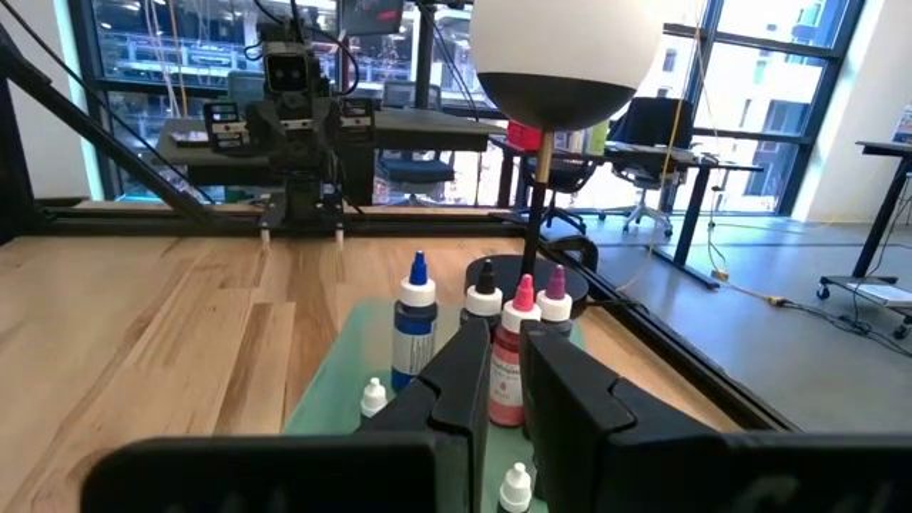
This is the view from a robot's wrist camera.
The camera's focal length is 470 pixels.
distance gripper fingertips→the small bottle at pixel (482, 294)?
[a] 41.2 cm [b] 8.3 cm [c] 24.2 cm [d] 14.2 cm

c

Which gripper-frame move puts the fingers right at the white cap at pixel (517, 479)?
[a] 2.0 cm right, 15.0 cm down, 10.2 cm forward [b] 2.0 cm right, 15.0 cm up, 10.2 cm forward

a

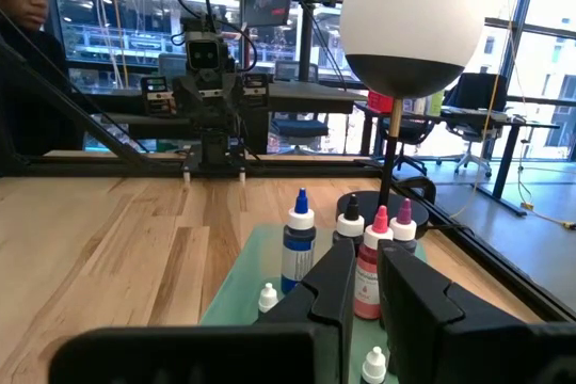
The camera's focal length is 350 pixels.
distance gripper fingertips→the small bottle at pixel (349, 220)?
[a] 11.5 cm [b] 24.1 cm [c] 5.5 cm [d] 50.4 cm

b

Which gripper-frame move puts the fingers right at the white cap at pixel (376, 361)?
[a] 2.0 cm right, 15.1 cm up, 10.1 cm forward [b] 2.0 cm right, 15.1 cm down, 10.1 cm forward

b

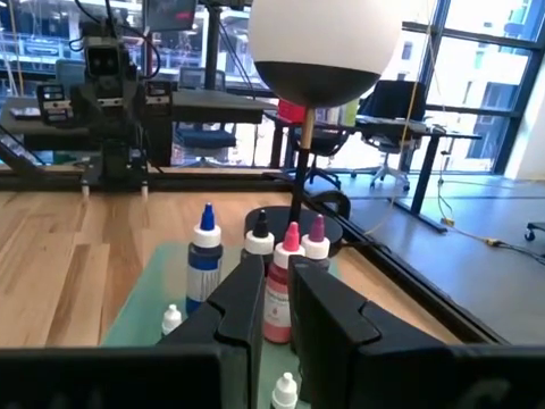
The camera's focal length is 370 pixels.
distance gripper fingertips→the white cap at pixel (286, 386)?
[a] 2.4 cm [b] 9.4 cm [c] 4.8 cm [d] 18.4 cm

d

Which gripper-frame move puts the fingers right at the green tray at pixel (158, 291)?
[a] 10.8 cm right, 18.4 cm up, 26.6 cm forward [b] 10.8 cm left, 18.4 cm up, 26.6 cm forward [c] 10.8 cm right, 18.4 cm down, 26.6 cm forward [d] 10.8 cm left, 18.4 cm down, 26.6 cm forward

d

